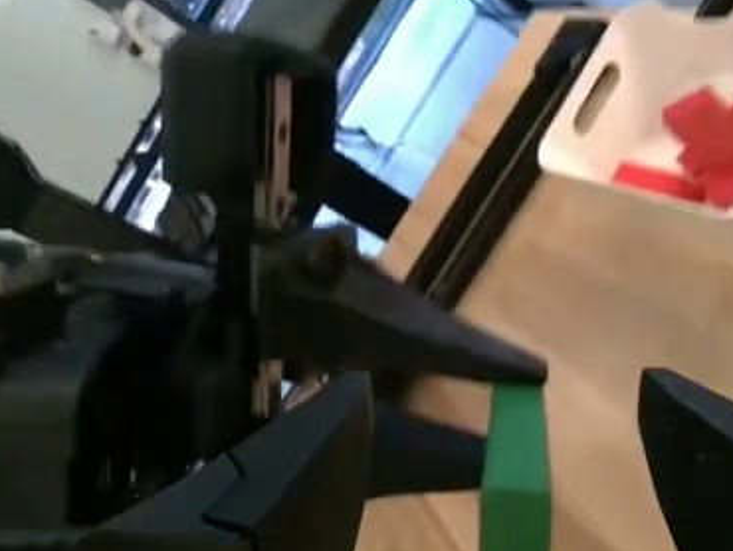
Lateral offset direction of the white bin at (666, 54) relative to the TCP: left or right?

right

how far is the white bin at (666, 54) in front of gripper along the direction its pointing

~15.8 inches

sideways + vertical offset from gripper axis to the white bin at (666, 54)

5.7 inches to the right, 1.9 inches up

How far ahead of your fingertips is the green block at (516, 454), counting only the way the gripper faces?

~0.9 inches

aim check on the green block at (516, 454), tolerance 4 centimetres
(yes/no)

yes

